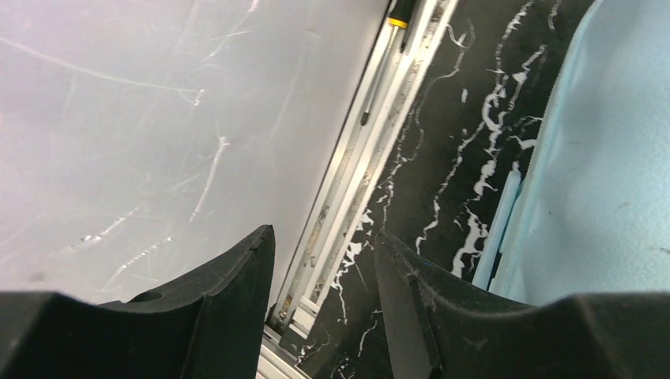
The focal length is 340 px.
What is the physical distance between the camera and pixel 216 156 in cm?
21.5

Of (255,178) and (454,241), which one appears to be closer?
(255,178)

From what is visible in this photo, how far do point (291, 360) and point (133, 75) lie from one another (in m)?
0.38

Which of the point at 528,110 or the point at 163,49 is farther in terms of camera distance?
the point at 528,110

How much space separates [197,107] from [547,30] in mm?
238

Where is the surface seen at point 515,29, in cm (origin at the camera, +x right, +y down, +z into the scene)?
(13.4, -11.7, 24.2)

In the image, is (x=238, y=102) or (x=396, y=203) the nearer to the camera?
(x=238, y=102)

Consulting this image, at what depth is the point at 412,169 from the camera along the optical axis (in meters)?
0.30

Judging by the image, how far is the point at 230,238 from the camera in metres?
0.28

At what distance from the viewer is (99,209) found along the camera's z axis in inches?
6.38

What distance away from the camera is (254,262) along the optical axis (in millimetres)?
111

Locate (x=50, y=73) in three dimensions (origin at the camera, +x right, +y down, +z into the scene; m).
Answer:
(-0.097, -0.042, 0.118)

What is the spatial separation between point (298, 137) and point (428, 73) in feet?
0.40

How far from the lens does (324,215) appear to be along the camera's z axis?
1.303 ft

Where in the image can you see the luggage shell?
(601, 174)

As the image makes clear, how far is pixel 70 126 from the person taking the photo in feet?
0.43

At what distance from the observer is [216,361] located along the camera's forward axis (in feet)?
0.25

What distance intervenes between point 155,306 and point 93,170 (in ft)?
0.39
